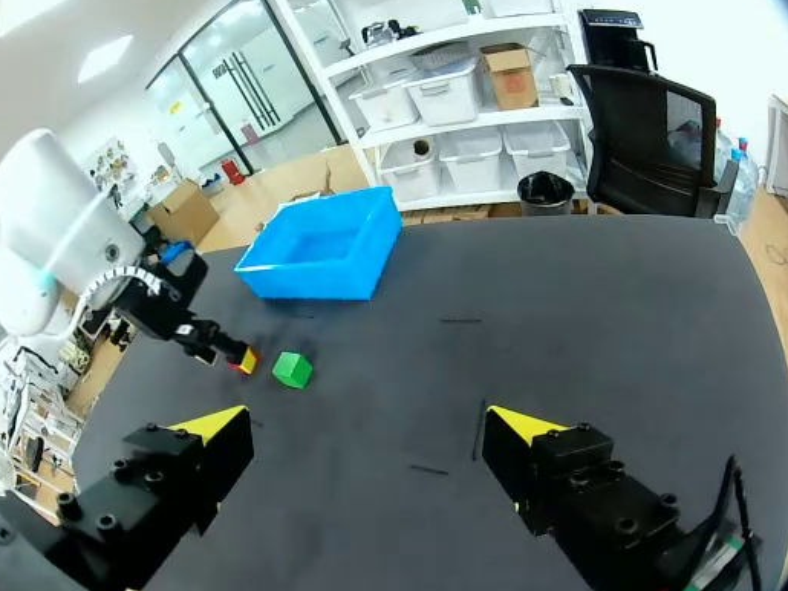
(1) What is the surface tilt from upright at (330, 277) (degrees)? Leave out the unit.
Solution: 2
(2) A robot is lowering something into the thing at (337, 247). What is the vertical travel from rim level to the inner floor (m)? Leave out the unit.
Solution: 0.07
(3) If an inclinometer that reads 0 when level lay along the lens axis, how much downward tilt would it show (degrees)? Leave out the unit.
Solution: 43
